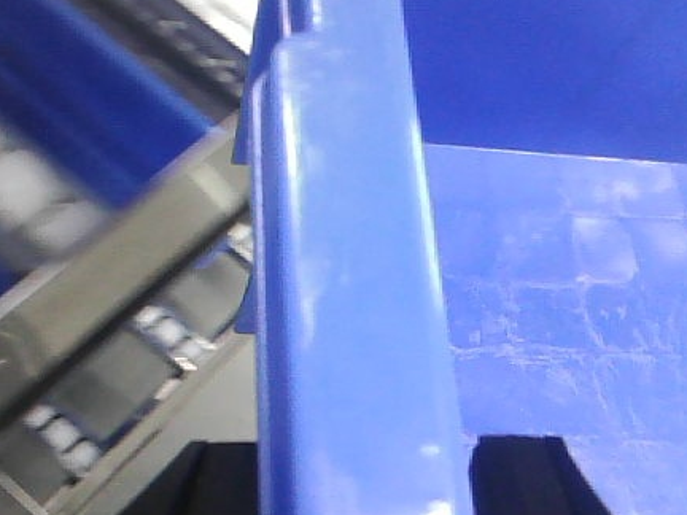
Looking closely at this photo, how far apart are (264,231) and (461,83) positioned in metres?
0.20

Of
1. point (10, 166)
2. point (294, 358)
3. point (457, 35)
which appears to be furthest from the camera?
point (10, 166)

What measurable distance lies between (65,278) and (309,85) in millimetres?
246

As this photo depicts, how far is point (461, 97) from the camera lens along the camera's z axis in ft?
0.96

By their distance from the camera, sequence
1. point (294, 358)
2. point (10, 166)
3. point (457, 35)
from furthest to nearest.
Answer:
point (10, 166), point (457, 35), point (294, 358)

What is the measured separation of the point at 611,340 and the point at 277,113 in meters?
0.23

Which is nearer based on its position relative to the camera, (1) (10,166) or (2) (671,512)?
(2) (671,512)

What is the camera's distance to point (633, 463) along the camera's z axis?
10.96 inches

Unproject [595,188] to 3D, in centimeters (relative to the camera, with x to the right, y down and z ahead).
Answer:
(10.4, -2.9, 32.4)

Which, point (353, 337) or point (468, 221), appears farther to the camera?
point (468, 221)

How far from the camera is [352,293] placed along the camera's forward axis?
0.09m

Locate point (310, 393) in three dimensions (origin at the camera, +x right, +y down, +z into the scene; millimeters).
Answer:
(-4, 15, 85)

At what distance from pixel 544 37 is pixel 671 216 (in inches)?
4.73

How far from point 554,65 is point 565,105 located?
2.8cm

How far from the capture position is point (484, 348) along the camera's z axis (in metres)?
0.27

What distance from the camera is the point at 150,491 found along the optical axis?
0.09 m

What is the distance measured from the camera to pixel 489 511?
87 mm

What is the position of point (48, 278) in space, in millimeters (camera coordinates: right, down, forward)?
(-118, 9, 320)

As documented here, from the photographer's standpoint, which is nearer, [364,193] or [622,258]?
[364,193]

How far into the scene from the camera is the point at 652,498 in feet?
0.91

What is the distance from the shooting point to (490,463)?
95 mm

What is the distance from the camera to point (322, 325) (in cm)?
8.9

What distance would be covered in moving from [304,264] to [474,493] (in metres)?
0.03
